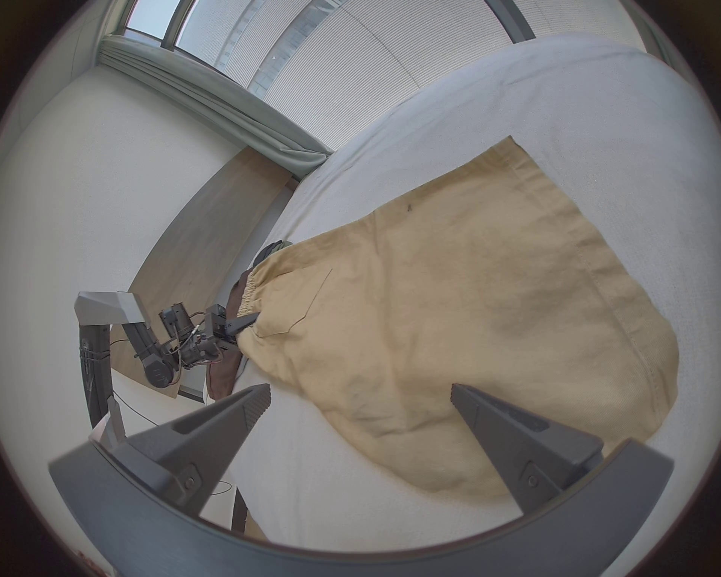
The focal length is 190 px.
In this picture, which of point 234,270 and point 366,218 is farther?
point 234,270

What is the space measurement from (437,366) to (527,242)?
0.11 meters

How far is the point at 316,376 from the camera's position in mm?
171

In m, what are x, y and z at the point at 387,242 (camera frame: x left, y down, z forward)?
(-0.032, -0.054, 0.226)

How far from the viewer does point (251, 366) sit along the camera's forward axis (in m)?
0.36

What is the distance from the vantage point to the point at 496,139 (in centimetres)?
17.4

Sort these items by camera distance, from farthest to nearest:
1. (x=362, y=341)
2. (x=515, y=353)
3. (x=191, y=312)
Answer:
1. (x=191, y=312)
2. (x=362, y=341)
3. (x=515, y=353)

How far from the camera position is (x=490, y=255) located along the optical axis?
0.13 metres

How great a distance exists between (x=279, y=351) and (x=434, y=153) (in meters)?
0.37

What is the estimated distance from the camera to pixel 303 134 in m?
0.98

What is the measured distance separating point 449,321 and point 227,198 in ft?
4.11

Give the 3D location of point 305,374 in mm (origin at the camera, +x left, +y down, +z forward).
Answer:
(54, 85, 178)

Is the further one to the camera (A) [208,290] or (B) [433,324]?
(A) [208,290]

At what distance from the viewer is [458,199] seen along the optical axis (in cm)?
17.7

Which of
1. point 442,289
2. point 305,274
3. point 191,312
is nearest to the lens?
point 442,289

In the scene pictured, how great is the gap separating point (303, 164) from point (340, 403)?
133.8 centimetres

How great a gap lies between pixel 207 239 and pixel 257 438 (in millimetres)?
983

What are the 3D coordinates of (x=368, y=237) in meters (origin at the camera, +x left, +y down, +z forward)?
(-0.010, -0.066, 0.252)

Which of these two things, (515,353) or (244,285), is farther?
(244,285)

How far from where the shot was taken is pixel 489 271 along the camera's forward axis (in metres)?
0.12

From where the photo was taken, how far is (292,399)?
8.45 inches

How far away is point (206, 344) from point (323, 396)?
0.27m

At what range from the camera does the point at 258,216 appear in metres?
1.04
